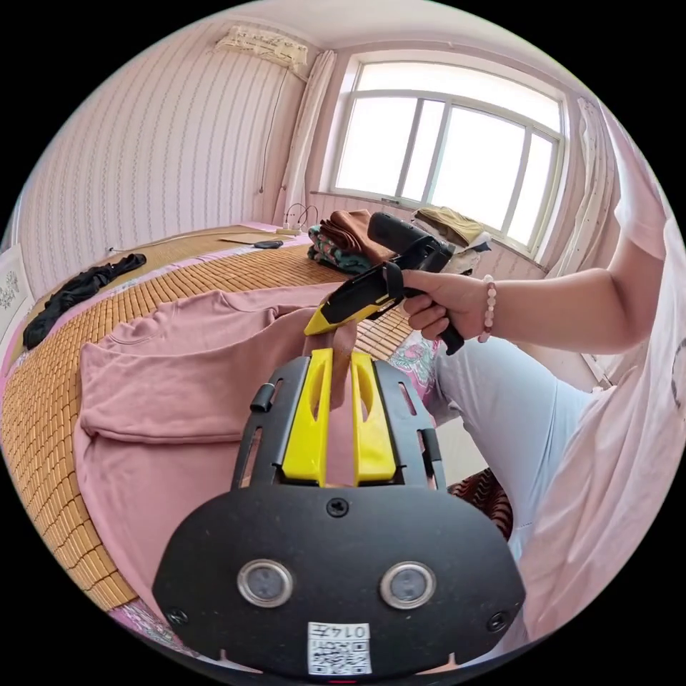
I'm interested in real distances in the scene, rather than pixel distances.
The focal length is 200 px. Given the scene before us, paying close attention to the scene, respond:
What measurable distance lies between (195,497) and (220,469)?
0.05 m

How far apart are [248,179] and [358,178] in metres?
1.13

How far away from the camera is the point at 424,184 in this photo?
1.40 metres

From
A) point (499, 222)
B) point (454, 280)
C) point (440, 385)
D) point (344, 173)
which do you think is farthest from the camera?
point (344, 173)

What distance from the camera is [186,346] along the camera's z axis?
33.0 centimetres

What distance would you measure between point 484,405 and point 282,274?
28.97 inches

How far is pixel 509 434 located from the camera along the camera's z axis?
0.23 m

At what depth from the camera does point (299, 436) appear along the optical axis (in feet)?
0.24

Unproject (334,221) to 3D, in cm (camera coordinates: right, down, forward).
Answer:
(-4.3, -51.7, 71.8)

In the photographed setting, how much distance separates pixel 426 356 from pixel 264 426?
0.46 meters

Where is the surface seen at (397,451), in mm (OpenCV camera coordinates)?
(19, 37, 67)

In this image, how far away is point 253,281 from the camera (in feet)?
2.00

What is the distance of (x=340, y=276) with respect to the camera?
2.528 ft

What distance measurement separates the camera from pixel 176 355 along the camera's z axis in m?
0.30

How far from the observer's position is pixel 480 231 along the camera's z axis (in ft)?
2.16

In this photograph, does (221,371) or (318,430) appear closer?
(318,430)

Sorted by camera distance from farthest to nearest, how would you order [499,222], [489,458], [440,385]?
[499,222] → [440,385] → [489,458]

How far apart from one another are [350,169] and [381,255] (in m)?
1.84

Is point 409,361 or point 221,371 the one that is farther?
point 409,361

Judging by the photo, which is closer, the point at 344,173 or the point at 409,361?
the point at 409,361

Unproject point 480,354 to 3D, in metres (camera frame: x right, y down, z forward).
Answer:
(0.278, 0.008, 0.359)

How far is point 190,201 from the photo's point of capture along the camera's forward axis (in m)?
1.14
